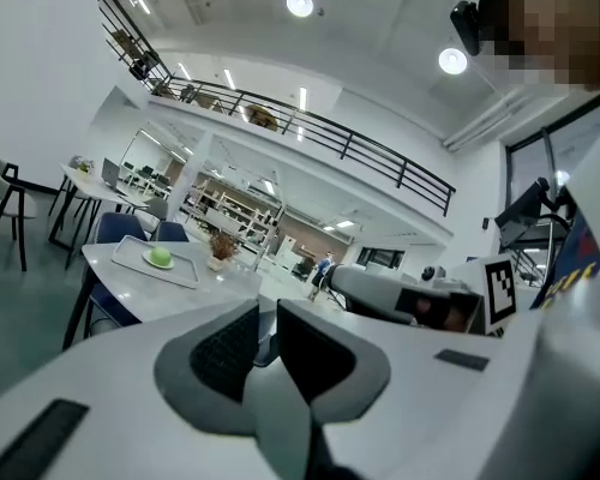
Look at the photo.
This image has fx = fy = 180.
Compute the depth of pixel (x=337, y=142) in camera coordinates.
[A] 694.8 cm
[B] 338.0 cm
B
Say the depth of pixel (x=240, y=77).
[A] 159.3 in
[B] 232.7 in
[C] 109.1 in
A
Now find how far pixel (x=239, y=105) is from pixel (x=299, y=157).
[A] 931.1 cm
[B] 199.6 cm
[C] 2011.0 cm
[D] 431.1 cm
B
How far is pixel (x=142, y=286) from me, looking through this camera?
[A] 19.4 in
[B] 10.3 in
A
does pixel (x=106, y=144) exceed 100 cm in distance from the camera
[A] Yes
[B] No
A
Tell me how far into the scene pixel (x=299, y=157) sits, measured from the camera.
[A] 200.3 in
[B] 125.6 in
B
